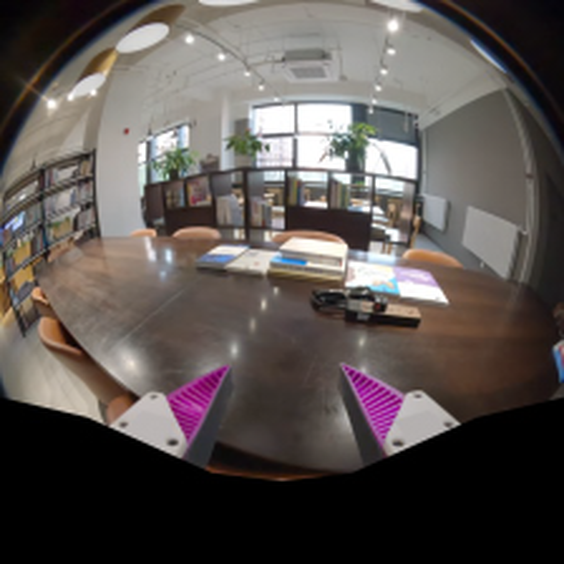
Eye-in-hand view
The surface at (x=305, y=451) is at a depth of 0.26 m.
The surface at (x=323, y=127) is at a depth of 5.25 m.
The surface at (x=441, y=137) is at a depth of 3.16 m.
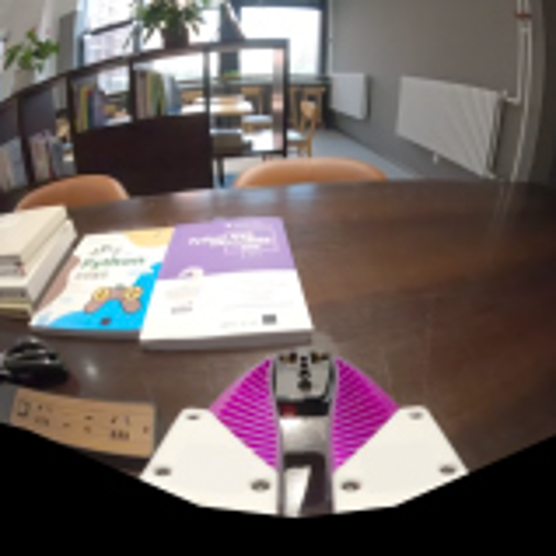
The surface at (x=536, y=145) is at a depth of 1.37 m.
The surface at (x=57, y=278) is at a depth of 0.40 m.
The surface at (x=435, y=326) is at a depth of 0.34 m.
